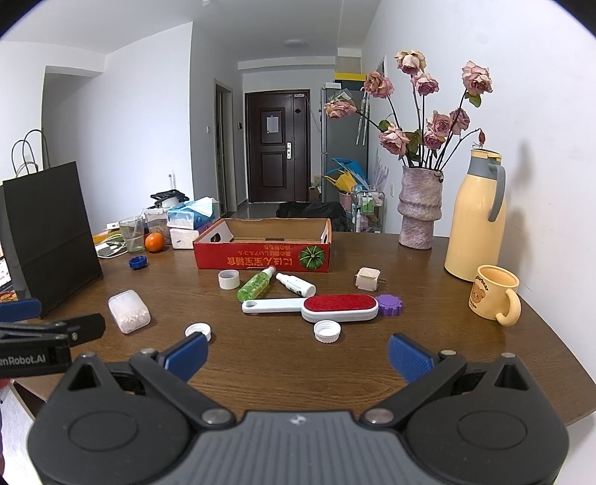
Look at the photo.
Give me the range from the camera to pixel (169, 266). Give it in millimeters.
Maybe 687 mm.
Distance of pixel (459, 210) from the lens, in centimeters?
Close to 57.1 cm.
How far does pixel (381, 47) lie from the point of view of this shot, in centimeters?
Roughly 187.4 cm.
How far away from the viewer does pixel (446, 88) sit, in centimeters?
It's 92.4 cm away.
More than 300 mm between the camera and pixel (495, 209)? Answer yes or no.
Yes
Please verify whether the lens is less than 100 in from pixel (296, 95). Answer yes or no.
No
